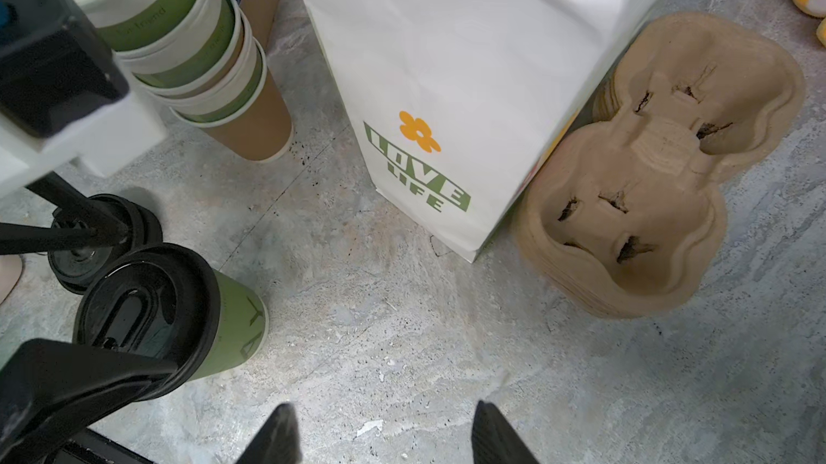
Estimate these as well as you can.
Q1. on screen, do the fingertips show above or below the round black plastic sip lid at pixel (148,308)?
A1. Below.

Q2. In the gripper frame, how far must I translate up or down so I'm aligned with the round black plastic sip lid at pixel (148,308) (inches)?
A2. 2.1 inches down.

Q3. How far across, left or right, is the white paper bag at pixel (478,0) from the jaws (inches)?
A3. 0.9 inches to the right.

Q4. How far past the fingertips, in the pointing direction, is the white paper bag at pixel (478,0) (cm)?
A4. 3.5 centimeters.

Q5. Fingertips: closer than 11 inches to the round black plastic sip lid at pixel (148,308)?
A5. Yep.

